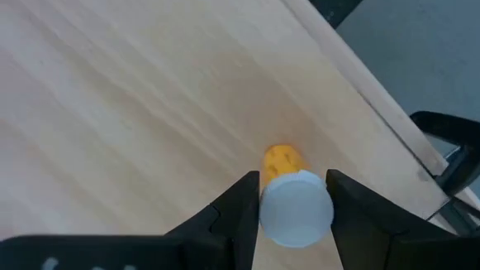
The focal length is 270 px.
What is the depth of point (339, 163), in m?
0.149
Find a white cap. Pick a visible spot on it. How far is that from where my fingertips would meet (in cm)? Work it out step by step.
Where the fingertips would meet: at (293, 181), depth ≈ 10.9 cm
White cap: at (296, 214), depth ≈ 9.1 cm
Ahead = object depth - fingertip depth = 9.1 - 10.9 = -1.8 cm
Right of the fingertips ≈ -0.1 cm
Down from the fingertips ≈ 0.8 cm
Total distance = sqrt(ahead^2 + right^2 + down^2) = sqrt((-1.8)^2 + (-0.1)^2 + 0.8^2) = 2.0 cm
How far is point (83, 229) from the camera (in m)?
0.153
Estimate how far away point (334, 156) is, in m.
0.148
